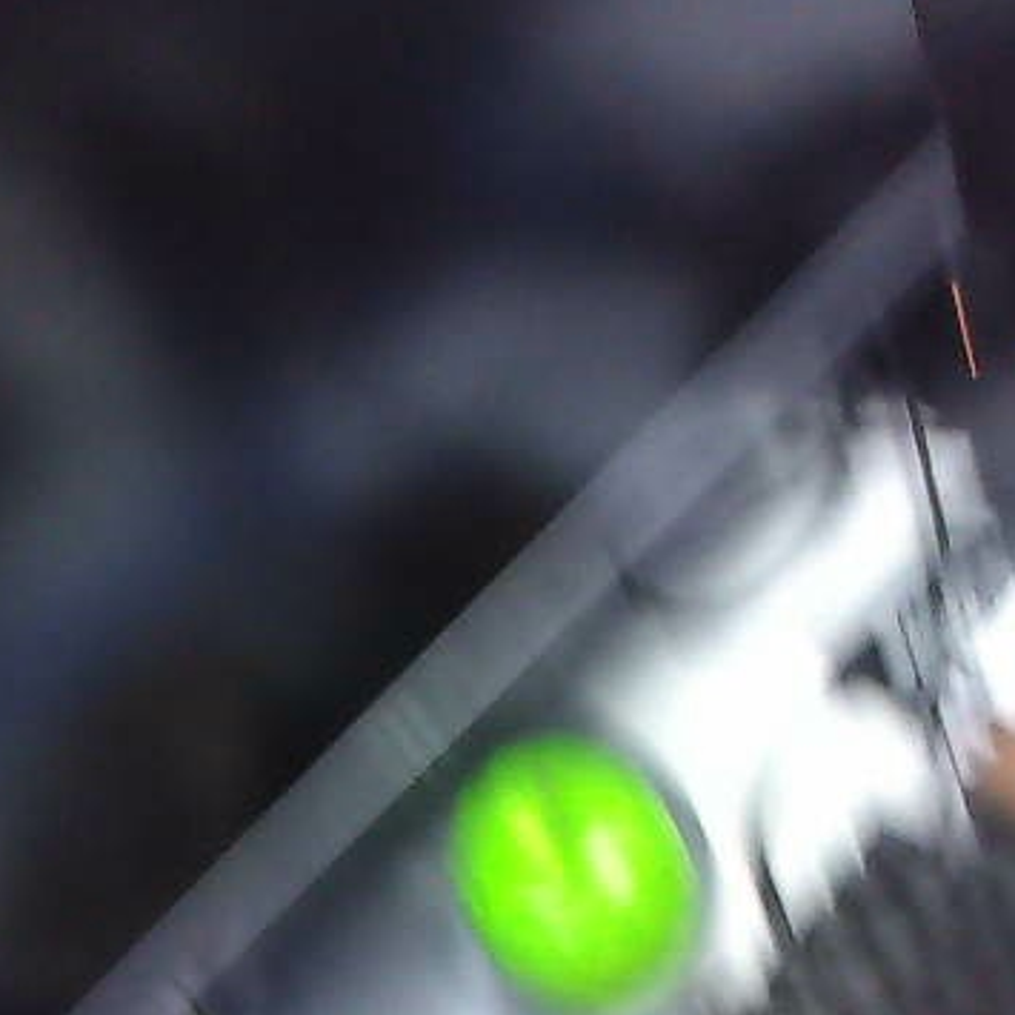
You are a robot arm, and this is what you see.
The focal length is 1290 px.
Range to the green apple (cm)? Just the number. 43.9
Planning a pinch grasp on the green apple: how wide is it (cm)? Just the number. 7.9
